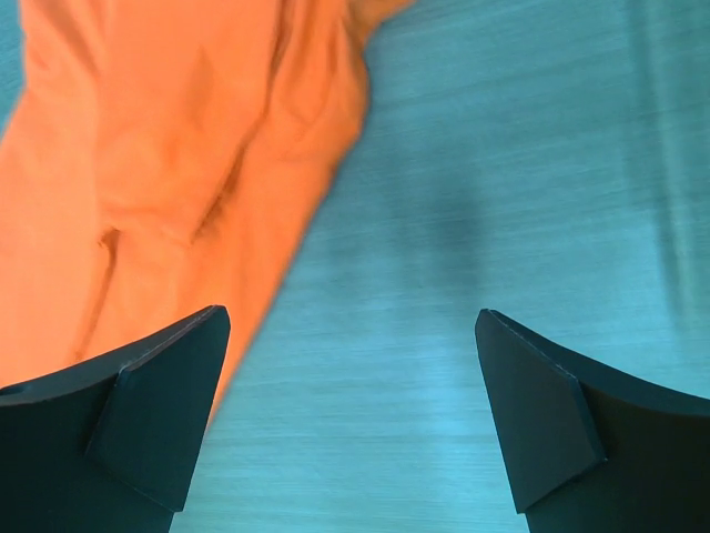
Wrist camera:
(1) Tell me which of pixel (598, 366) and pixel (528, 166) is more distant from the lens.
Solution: pixel (528, 166)
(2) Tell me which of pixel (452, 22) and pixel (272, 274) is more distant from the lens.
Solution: pixel (272, 274)
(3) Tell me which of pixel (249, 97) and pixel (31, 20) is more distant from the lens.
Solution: pixel (31, 20)
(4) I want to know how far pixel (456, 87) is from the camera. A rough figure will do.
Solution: 22 centimeters
